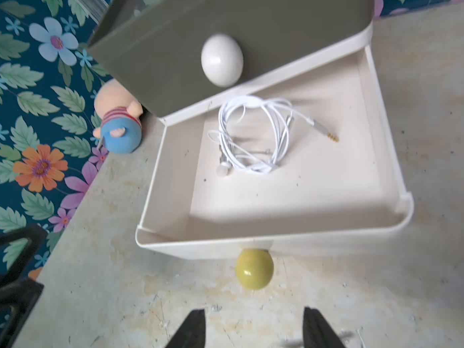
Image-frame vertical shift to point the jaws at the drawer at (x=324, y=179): Up
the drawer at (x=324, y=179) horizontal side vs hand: Right
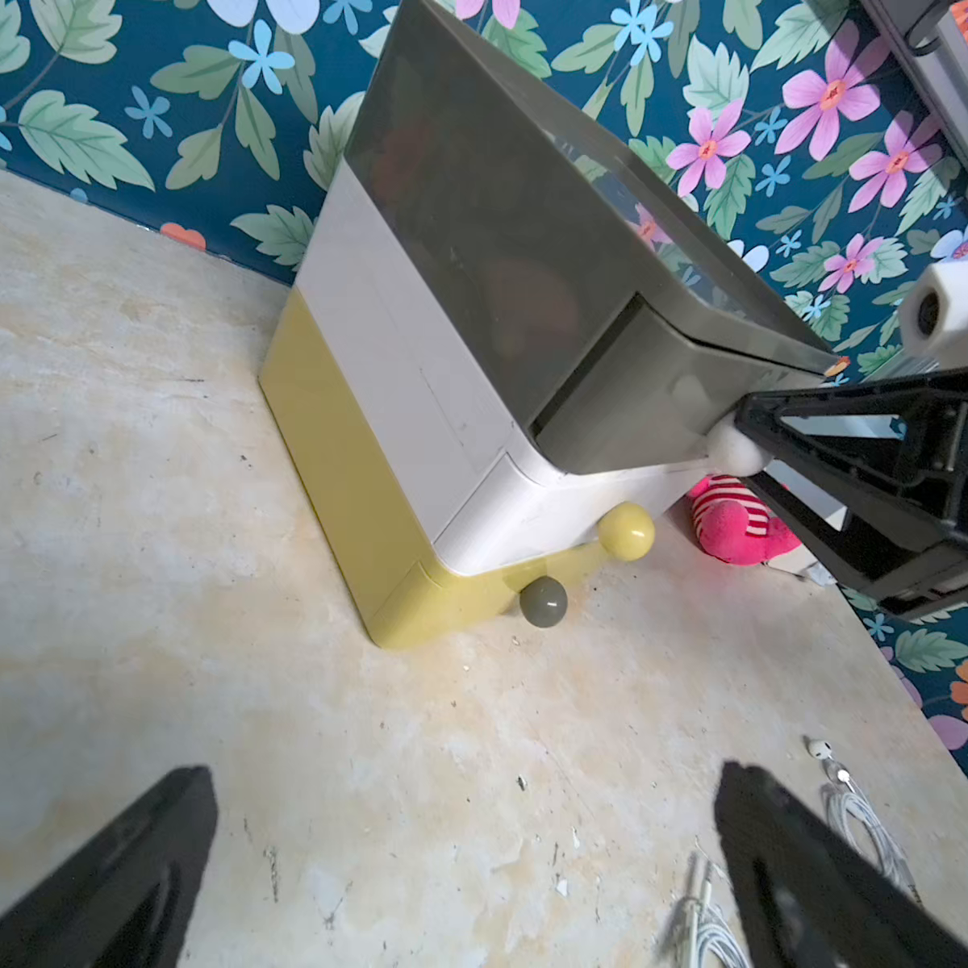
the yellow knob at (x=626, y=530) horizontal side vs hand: Right
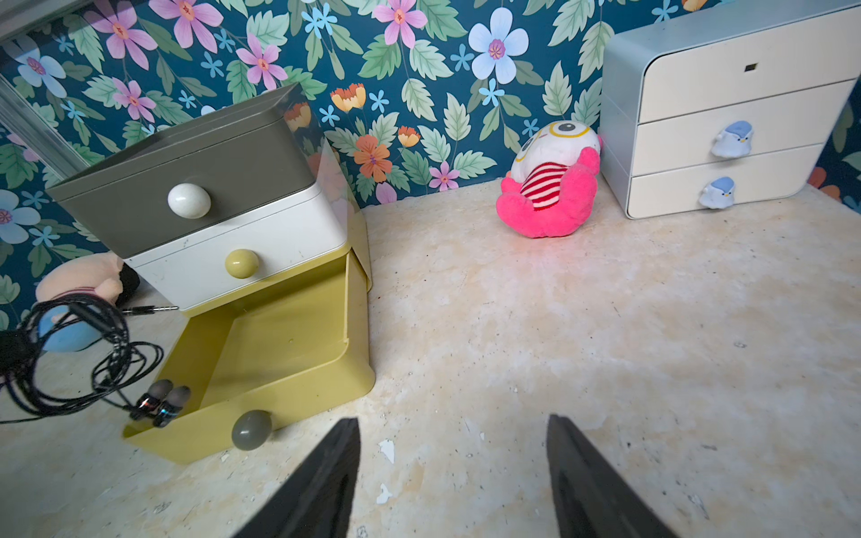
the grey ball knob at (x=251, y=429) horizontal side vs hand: Left
